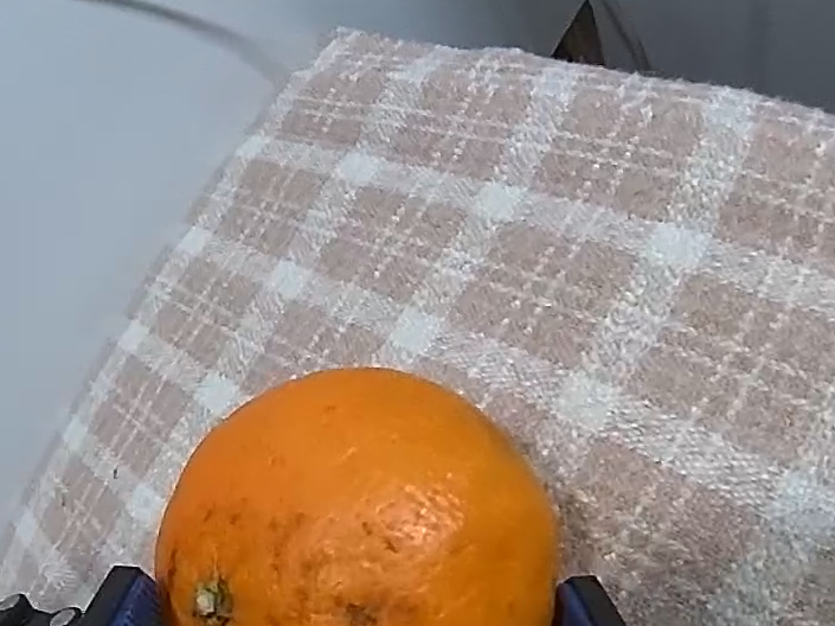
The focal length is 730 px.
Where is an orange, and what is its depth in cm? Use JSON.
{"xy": [353, 575], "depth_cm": 9.2}
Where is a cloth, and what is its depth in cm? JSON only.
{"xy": [815, 385], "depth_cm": 10.4}
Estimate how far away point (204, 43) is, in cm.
23.5
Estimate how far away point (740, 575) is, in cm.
10.2
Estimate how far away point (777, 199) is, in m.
0.119
